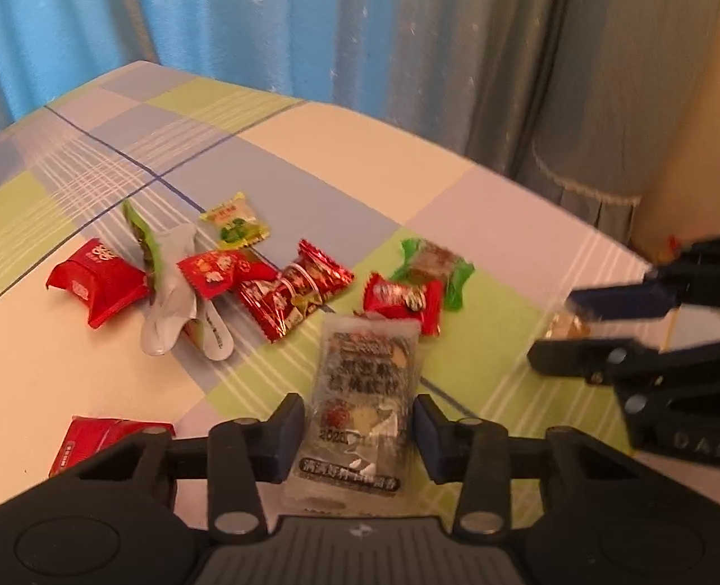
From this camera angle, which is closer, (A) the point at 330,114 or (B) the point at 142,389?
(B) the point at 142,389

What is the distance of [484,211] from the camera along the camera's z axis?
262 mm

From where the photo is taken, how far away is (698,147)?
0.87 metres

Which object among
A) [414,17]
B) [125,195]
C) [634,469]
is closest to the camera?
[634,469]

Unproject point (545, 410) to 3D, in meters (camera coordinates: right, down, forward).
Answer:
(0.084, 0.053, 0.171)

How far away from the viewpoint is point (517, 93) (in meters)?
1.05

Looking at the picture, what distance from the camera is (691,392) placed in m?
0.09

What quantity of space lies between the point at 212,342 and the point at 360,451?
0.284ft

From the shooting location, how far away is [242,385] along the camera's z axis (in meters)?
0.18

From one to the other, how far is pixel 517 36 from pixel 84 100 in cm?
104.4

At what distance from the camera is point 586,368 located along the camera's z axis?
0.498 ft

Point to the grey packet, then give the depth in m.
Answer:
(366, 389), 0.156 m

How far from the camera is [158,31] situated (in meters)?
0.55

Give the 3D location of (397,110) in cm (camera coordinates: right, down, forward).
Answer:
(9.5, -46.1, 99.3)

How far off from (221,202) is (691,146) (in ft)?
4.24

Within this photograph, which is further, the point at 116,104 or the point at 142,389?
the point at 116,104

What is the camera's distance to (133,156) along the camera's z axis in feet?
1.01

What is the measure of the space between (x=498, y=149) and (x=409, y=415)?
123.5cm
